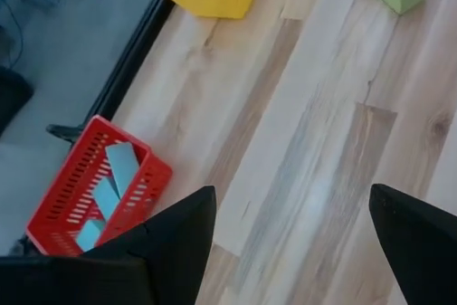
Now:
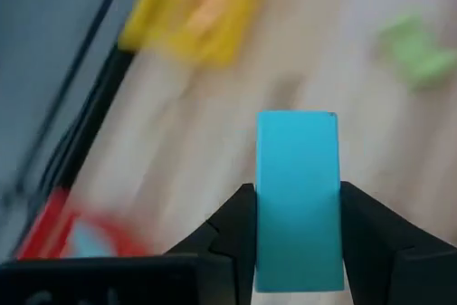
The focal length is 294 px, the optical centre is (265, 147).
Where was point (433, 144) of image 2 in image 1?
[412, 54]
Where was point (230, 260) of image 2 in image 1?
on the gripper
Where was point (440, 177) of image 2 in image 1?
[418, 78]
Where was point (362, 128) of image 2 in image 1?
[353, 49]
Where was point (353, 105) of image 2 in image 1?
[346, 33]
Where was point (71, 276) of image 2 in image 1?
on the gripper
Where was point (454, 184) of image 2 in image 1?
[430, 81]
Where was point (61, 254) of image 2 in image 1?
[98, 168]
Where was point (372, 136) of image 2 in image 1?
[361, 54]
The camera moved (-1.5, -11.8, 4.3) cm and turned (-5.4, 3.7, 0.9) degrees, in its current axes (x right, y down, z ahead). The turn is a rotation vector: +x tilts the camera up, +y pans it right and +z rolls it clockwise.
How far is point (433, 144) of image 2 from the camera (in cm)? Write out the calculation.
In image 1: (412, 54)
Lens distortion: small
Without the rotation = (412, 54) rotated by (5.4, -3.7, -0.9) degrees = (392, 24)
Shift in y = 24 - 144 = -120 px
Pixels from centre = 24 - 147 = -123 px
Depth = (focal length × move down - pixels from centre × move ahead) / shift = (294 × (-11.8) - (-123) × 4.3) / (-120) = (-3469.2 - (-528.9)) / (-120) = -2940.3 / (-120) = 24.5 cm
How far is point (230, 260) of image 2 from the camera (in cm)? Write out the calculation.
In image 1: it moves with the camera, so can't triangulate
Depth by eye ≈ 6.2 cm
